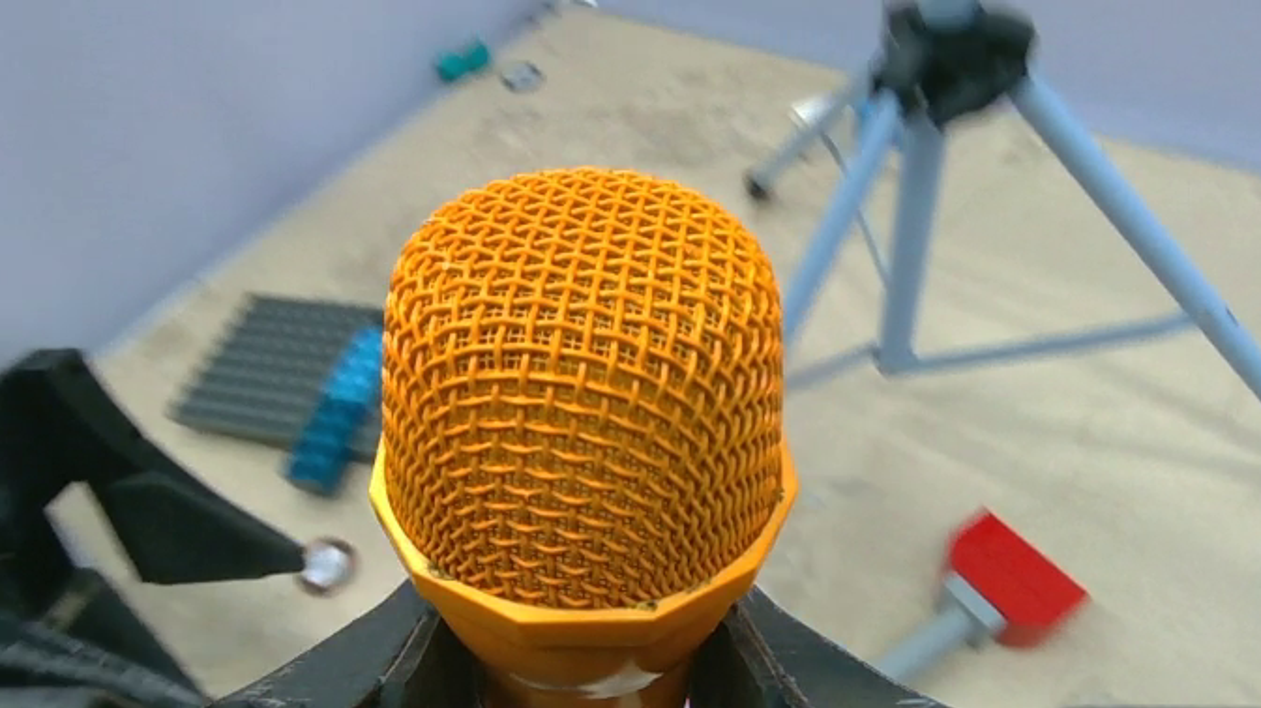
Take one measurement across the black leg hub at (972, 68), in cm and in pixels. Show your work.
Physical size ≈ 5.2 cm
Endpoints: (886, 47), (1020, 80)
Size in pixels = √((1020 - 886)² + (80 - 47)²) = 138 px
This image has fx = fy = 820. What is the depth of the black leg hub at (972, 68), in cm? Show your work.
Distance = focal length · physical size / size in pixels = 820 · 5.2 / 138 = 30.9 cm
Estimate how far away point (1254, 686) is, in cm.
37.7
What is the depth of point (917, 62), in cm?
30.3
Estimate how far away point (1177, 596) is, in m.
0.407
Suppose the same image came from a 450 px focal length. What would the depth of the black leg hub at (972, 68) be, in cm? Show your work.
Distance = focal length · physical size / size in pixels = 450 · 5.2 / 138 = 17.0 cm
